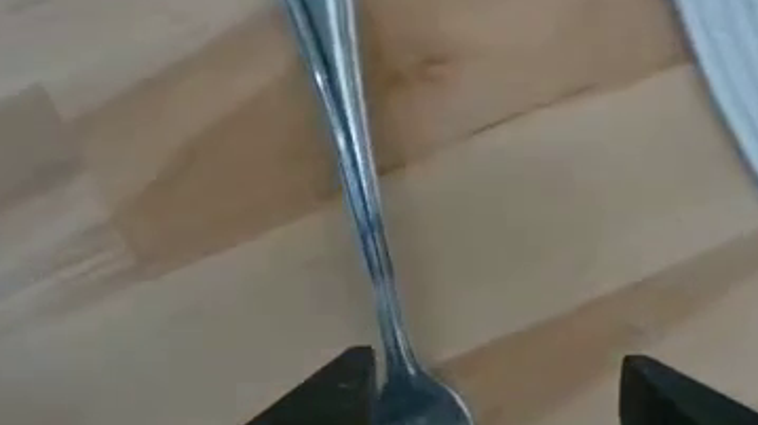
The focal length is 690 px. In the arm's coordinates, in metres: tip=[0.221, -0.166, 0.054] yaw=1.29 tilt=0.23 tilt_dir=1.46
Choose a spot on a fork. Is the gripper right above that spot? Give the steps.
Fork: at (368, 237)
Where the gripper would land: (440, 280)
Offset right in the image: about -0.016 m
Offset up in the image: about 0.011 m
Image right, in the arm's axes = (cos(yaw), sin(yaw)) = (cos(1.29), sin(1.29)) = (0.277, 0.961)
Image up, in the arm's axes = (-sin(yaw), cos(yaw)) = (-0.961, 0.277)
Move = offset right * image right + offset up * image up = -0.016 * (0.277, 0.961) + 0.011 * (-0.961, 0.277) = (-0.015, -0.012) m
New position = tip + move = (0.221, -0.166) + (-0.015, -0.012) = (0.206, -0.178) m
Distance to move = sqrt((-0.015)^2 + (-0.012)^2) = 0.019 m
Lined up (within 0.02 m)? 0.019 < 0.02, so yes
